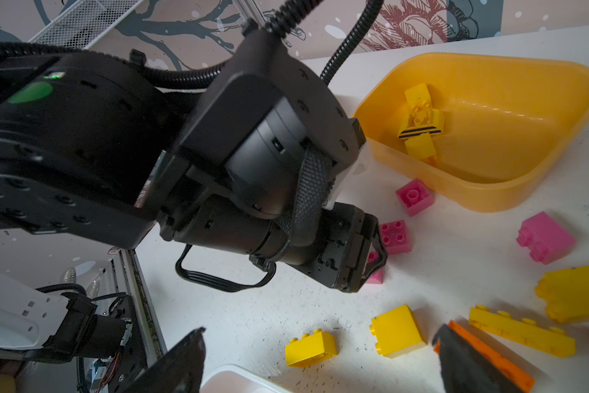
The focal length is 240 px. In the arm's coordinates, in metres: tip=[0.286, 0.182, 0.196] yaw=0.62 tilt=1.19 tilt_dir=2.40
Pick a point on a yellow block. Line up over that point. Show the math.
Yellow block: at (585, 291)
Spot straight below the gripper: (409, 376)
Offset right in the image ≈ 0.144 m
Offset up in the image ≈ 0.040 m
Image right, in the arm's axes = (cos(yaw), sin(yaw)) = (cos(0.62), sin(0.62)) = (0.814, 0.581)
Image up, in the arm's axes = (-sin(yaw), cos(yaw)) = (-0.581, 0.814)
Move = offset right · image right + offset up · image up = 0.144 · (0.814, 0.581) + 0.040 · (-0.581, 0.814) = (0.094, 0.116) m
Goal = tip + move = (0.286, 0.182) + (0.094, 0.116) = (0.380, 0.298) m
Length of the move = √(0.094² + 0.116²) = 0.149 m
Lined up before the move (within 0.02 m)? 0.149 ≥ 0.02, so no
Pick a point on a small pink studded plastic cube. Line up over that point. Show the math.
Small pink studded plastic cube: at (548, 240)
Spot straight below the gripper: (409, 376)
Offset right in the image ≈ 0.142 m
Offset up in the image ≈ 0.080 m
Image right, in the arm's axes = (cos(yaw), sin(yaw)) = (cos(0.62), sin(0.62)) = (0.814, 0.581)
Image up, in the arm's axes = (-sin(yaw), cos(yaw)) = (-0.581, 0.814)
Move = offset right · image right + offset up · image up = 0.142 · (0.814, 0.581) + 0.080 · (-0.581, 0.814) = (0.069, 0.148) m
Goal = tip + move = (0.286, 0.182) + (0.069, 0.148) = (0.355, 0.330) m
Length of the move = √(0.069² + 0.148²) = 0.163 m
Lined up before the move (within 0.02 m)? 0.163 ≥ 0.02, so no
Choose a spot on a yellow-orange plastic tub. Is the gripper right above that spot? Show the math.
Yellow-orange plastic tub: at (517, 107)
Spot straight below the gripper: (409, 376)
Offset right in the image ≈ 0.197 m
Offset up in the image ≈ 0.249 m
Image right, in the arm's axes = (cos(yaw), sin(yaw)) = (cos(0.62), sin(0.62)) = (0.814, 0.581)
Image up, in the arm's axes = (-sin(yaw), cos(yaw)) = (-0.581, 0.814)
Move = offset right · image right + offset up · image up = 0.197 · (0.814, 0.581) + 0.249 · (-0.581, 0.814) = (0.016, 0.317) m
Goal = tip + move = (0.286, 0.182) + (0.016, 0.317) = (0.302, 0.499) m
Length of the move = √(0.016² + 0.317²) = 0.317 m
Lined up (within 0.02 m)? 0.317 ≥ 0.02, so no
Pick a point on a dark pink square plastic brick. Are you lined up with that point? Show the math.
Dark pink square plastic brick: at (415, 197)
Spot straight below the gripper: (409, 376)
Offset right in the image ≈ 0.053 m
Offset up in the image ≈ 0.175 m
Image right, in the arm's axes = (cos(yaw), sin(yaw)) = (cos(0.62), sin(0.62)) = (0.814, 0.581)
Image up, in the arm's axes = (-sin(yaw), cos(yaw)) = (-0.581, 0.814)
Move = offset right · image right + offset up · image up = 0.053 · (0.814, 0.581) + 0.175 · (-0.581, 0.814) = (-0.059, 0.173) m
Goal = tip + move = (0.286, 0.182) + (-0.059, 0.173) = (0.227, 0.355) m
Length of the move = √((-0.059)² + 0.173²) = 0.183 m
Lined up (within 0.02 m)? 0.183 ≥ 0.02, so no
